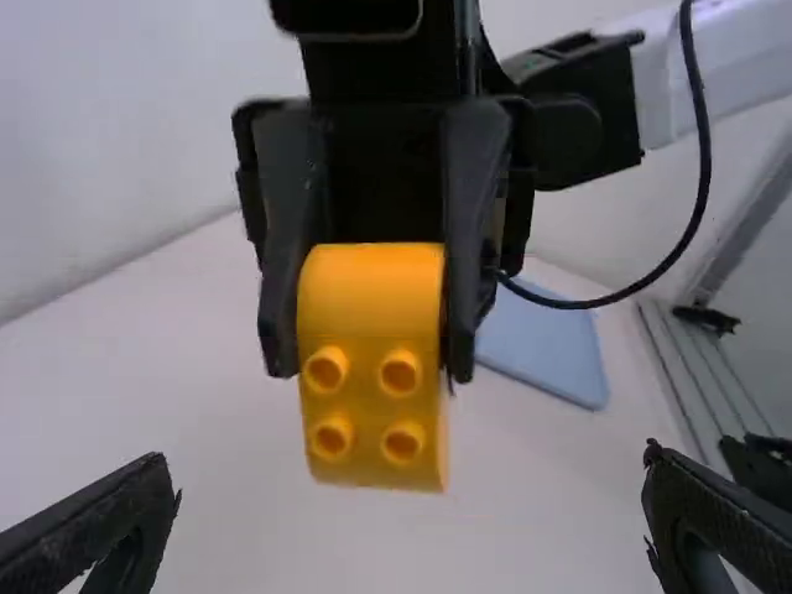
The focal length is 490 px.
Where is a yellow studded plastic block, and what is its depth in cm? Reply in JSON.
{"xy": [373, 396], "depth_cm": 10.0}
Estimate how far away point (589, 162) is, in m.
0.229
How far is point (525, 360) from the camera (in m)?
0.612
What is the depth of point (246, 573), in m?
0.305
